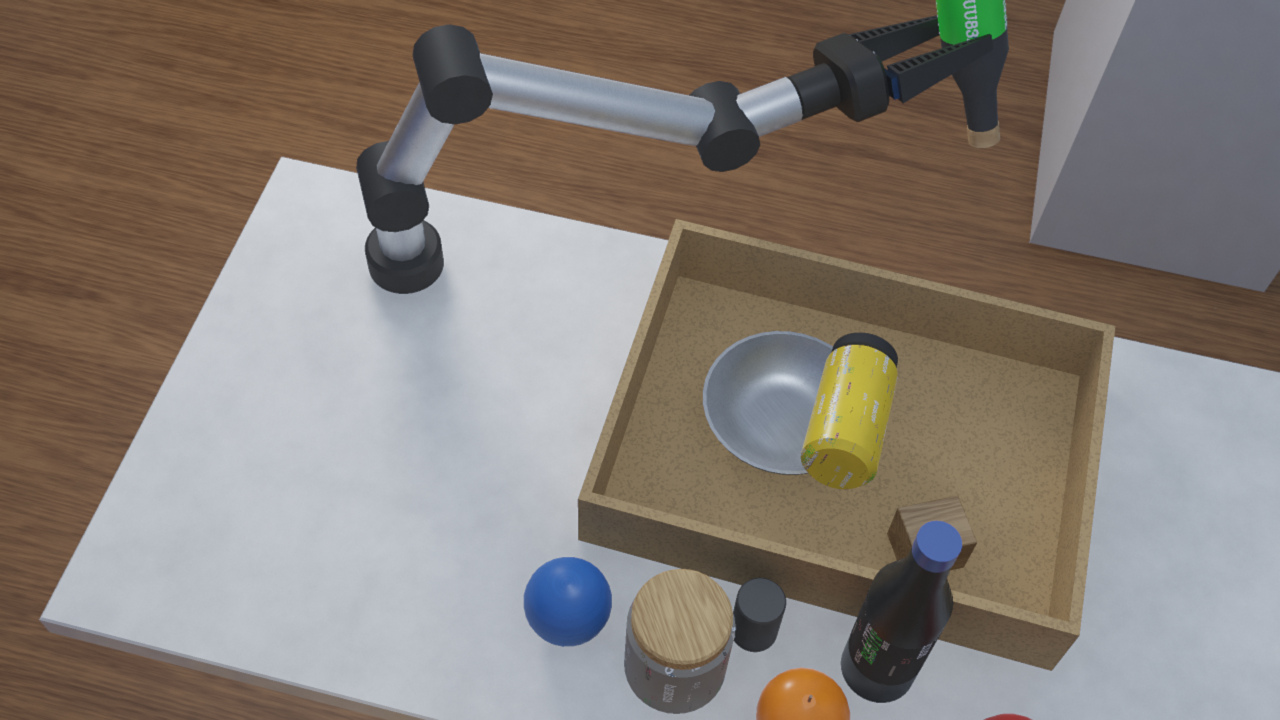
How far into the scene is the jar at (851, 412), counting from the camera?
A: 50 centimeters B: 535 centimeters C: 111 centimeters D: 243 centimeters
Answer: C
As seen in the photo, which lies farther from the camera: the bottle at (902, 617) or the spot at pixel (1221, 453)?
A: the spot at pixel (1221, 453) B: the bottle at (902, 617)
Answer: A
Judge whether the spot at pixel (1074, 375) lies more than 200 centimeters away from the camera.
A: Yes B: No
Answer: B
Judging from the image, how far is the spot at pixel (845, 429) from the jar at (851, 412)?
Answer: 2 centimeters
Depth difference? the spot at pixel (746, 11) vs. the spot at pixel (205, 293).
A: 41 centimeters B: 85 centimeters
Answer: A
How far is the spot at pixel (948, 94) from me, looking through this camera?
A: 260 centimeters B: 123 centimeters C: 1167 centimeters D: 551 centimeters
Answer: A
At what distance from the camera does the spot at pixel (832, 511) appear?
A: 118 centimeters B: 68 centimeters C: 205 centimeters
Answer: A
what is distance between the spot at pixel (746, 11) and the bottle at (902, 617)
A: 99 centimeters B: 753 centimeters C: 383 centimeters D: 194 centimeters
Answer: D
